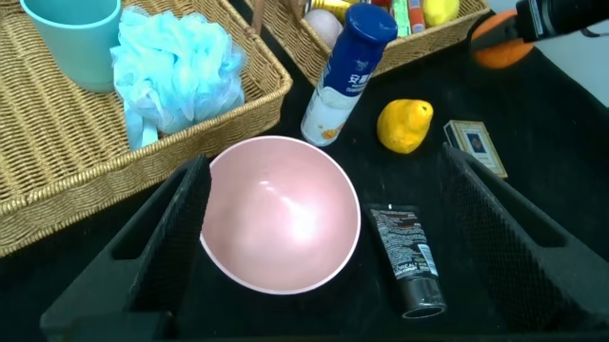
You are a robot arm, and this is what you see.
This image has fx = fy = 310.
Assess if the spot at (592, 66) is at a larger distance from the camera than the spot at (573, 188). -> Yes
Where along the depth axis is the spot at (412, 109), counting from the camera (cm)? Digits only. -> 37.5
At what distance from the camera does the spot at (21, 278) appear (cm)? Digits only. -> 25.9
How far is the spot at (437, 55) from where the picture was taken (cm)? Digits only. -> 56.2
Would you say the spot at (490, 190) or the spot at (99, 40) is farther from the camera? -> spot at (99, 40)
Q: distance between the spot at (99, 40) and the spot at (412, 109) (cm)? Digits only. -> 34.2
